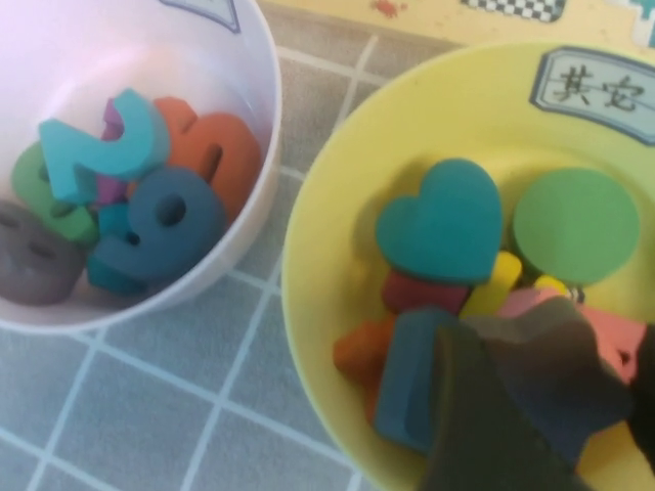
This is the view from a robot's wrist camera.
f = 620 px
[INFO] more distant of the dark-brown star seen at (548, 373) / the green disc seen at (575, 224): the green disc
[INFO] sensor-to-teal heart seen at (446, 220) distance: 171 millimetres
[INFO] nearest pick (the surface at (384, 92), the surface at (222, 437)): the surface at (384, 92)
